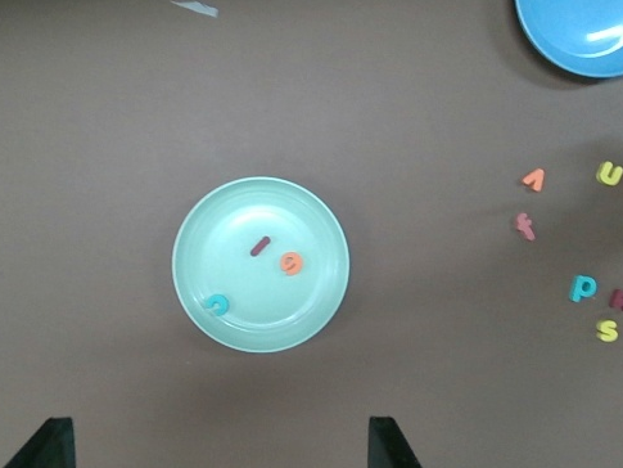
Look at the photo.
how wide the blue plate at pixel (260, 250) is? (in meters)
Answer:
0.198
